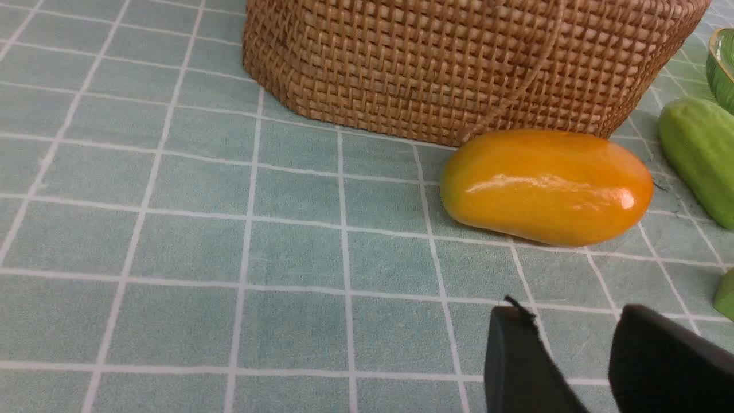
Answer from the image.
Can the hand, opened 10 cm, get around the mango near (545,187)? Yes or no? yes
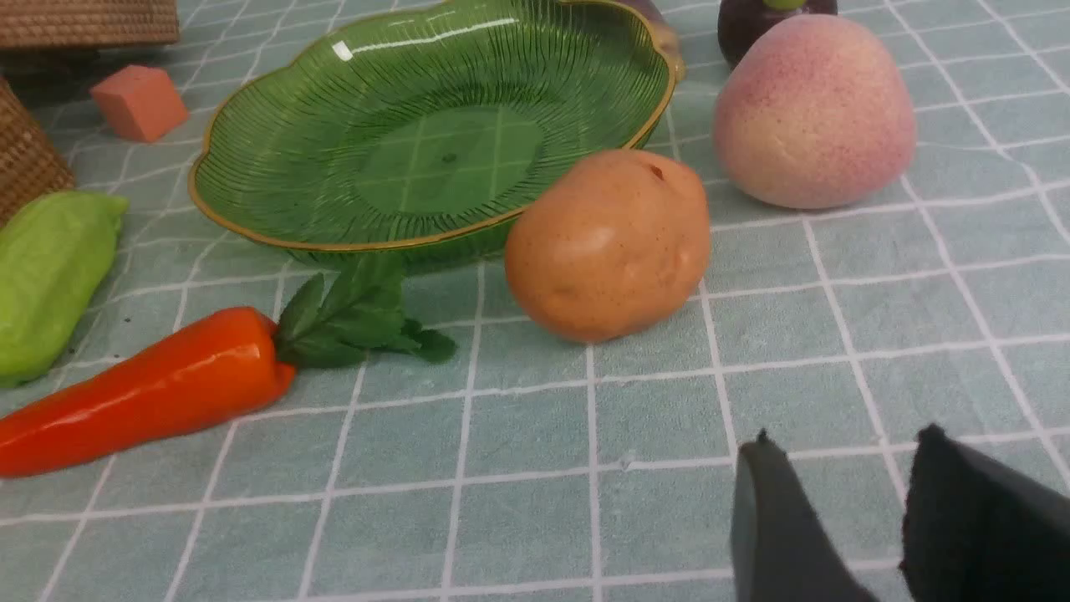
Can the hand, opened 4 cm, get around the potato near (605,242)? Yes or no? no
